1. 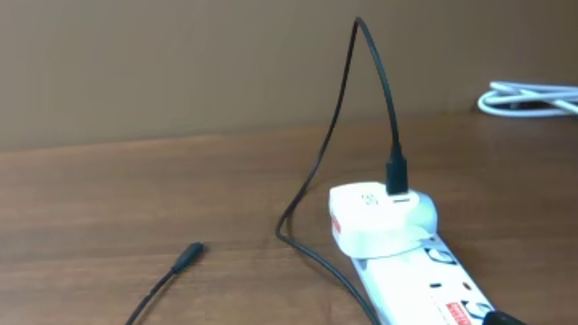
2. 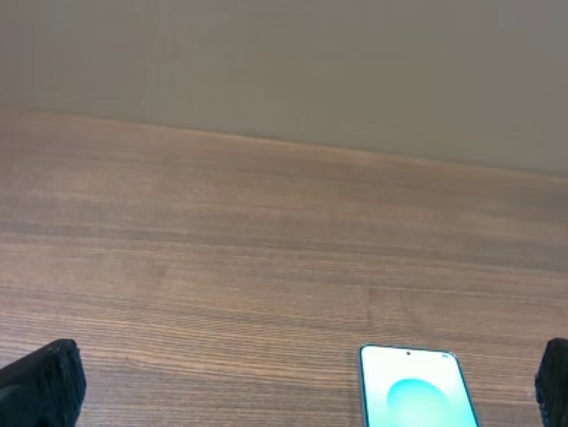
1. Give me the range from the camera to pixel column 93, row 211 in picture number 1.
47.1 centimetres.
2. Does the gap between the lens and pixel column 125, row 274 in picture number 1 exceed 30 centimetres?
Yes.
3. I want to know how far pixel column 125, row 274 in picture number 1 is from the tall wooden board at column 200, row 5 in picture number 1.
30.9 centimetres.
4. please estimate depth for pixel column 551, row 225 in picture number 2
50.7 centimetres.
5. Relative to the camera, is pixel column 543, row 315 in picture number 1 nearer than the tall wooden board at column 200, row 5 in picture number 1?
Yes.
